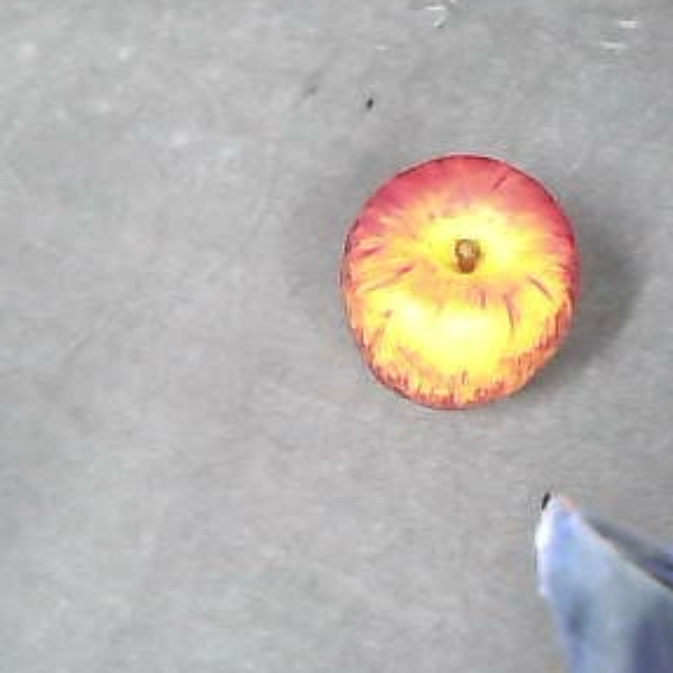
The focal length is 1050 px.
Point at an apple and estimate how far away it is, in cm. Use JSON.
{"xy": [463, 263], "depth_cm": 30.3}
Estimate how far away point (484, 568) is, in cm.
32.4
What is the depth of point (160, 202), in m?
0.410
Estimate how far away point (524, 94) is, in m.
0.392
